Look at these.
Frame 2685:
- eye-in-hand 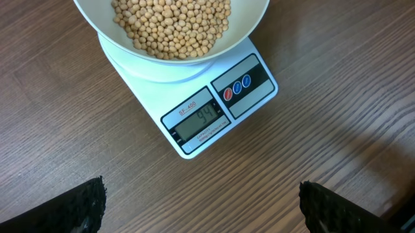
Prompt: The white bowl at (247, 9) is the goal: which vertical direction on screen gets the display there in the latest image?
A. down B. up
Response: B

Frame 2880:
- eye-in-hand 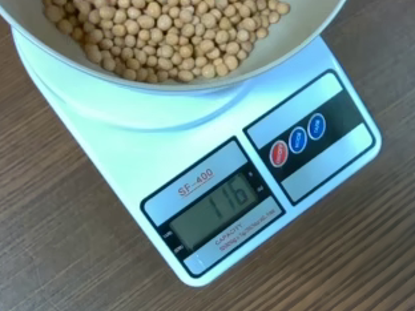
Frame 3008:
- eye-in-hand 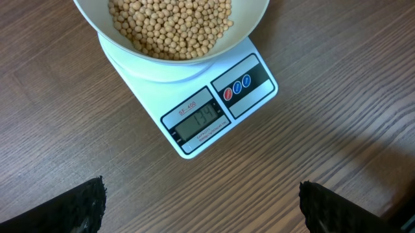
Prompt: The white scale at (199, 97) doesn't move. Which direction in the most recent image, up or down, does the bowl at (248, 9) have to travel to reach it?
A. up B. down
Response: B

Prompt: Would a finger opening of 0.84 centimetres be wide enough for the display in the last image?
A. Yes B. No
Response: B

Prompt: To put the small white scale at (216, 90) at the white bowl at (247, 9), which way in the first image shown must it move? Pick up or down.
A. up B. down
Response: A

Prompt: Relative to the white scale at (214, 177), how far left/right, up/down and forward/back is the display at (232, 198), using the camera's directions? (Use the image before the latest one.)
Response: 1.0 centimetres to the right, 1.2 centimetres down, 0.4 centimetres forward

